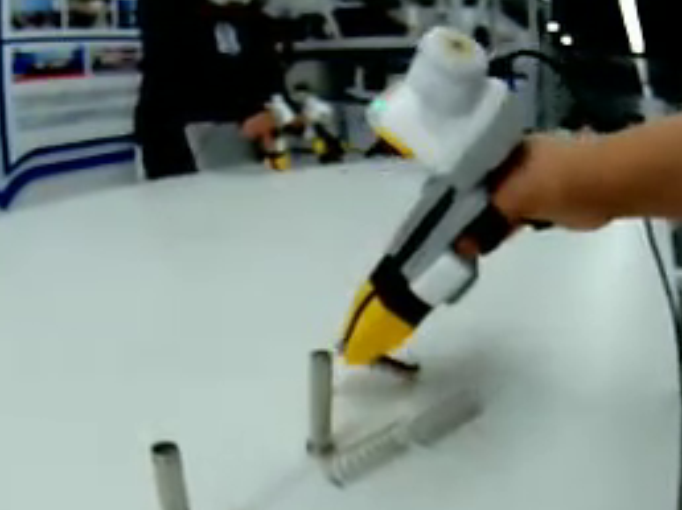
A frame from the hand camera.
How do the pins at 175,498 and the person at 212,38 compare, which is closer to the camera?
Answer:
the pins
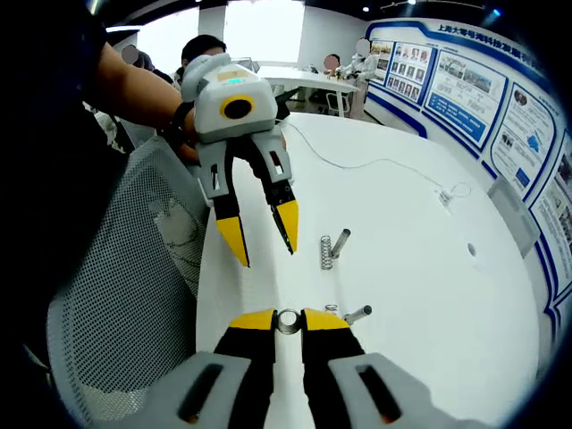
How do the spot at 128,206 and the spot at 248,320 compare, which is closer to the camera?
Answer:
the spot at 248,320
